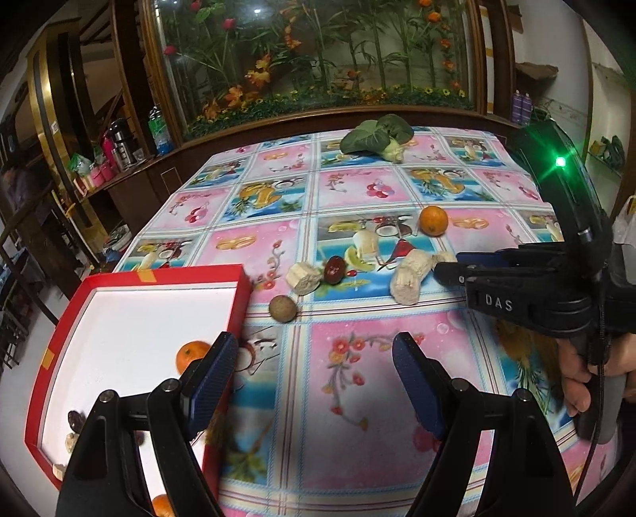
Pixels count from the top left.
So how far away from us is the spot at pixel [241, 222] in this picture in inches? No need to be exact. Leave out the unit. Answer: 12
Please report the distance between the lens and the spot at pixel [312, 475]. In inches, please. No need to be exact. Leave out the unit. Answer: 4
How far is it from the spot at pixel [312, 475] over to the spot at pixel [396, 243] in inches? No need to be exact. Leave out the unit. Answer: 9
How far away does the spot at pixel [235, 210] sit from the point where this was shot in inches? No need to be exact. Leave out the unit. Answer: 14
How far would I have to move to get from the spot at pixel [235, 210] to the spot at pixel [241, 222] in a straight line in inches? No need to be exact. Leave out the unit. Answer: 2
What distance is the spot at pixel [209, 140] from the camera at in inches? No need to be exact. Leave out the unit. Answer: 44
